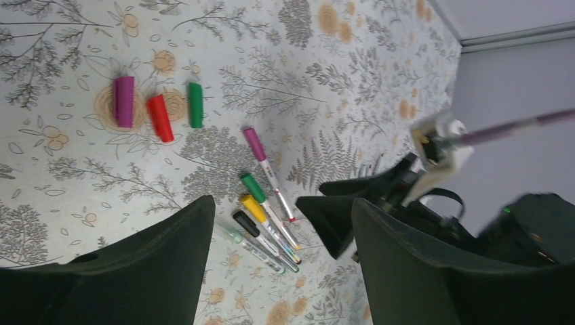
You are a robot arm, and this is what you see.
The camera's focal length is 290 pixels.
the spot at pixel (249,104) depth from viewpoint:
32.6 centimeters
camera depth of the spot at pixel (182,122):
27.6 centimeters
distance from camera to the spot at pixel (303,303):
43.3 centimeters
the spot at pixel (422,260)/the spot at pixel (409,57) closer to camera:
the spot at pixel (422,260)
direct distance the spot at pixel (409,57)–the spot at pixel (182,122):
47.0 centimeters
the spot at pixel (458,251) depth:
8.1 centimeters
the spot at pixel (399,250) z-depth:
8.7 centimeters
